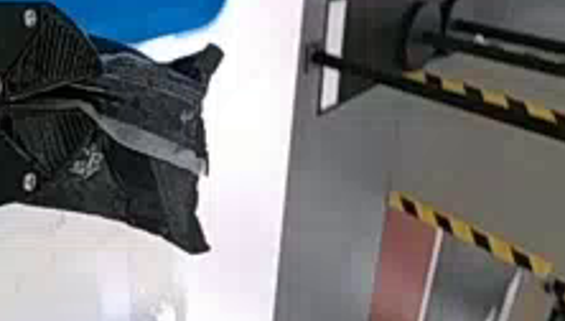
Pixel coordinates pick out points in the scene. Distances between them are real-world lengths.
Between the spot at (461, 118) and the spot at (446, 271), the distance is 2.0 metres.
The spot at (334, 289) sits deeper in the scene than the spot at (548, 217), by 0.4 metres.
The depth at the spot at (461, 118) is 2.5 metres.
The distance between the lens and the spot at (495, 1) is 3.2 metres.
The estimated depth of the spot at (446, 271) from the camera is 4.2 metres.
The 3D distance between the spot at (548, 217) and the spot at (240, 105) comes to 2.2 metres.
